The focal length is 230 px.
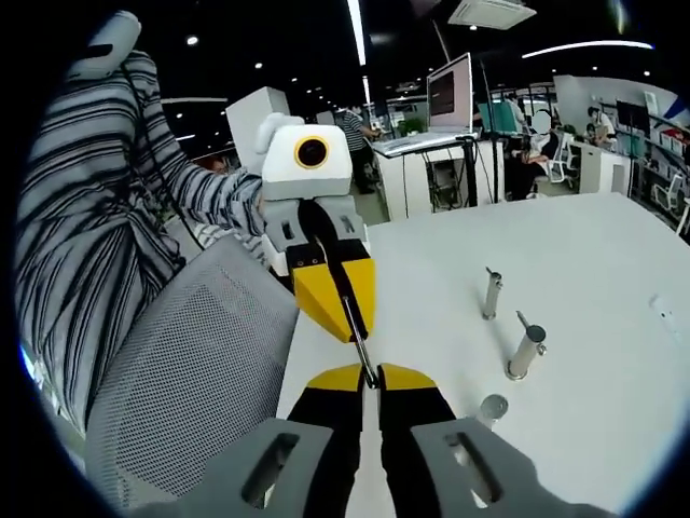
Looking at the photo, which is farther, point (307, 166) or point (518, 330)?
point (518, 330)

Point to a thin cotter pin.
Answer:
(358,340)

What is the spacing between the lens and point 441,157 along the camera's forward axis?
1767 mm

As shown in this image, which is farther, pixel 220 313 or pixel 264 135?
pixel 220 313

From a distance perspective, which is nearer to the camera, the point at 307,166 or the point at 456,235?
the point at 307,166

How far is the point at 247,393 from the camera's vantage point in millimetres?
216

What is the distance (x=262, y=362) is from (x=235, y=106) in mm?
4896

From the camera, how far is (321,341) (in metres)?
0.278

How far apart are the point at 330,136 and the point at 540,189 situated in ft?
8.786

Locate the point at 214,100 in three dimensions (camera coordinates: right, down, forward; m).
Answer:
(-2.768, -3.128, 2.832)

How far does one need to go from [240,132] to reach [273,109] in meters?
0.797

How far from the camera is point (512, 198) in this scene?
1.853 meters

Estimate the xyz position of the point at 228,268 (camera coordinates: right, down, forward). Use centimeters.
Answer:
(-18.3, 0.5, 28.2)

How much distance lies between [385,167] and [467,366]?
198.9 centimetres

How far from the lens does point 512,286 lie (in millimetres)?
270

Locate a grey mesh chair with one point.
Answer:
[206,368]

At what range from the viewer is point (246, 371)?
0.758 ft

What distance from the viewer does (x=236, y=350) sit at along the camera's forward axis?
0.237m

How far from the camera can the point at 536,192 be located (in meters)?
1.764
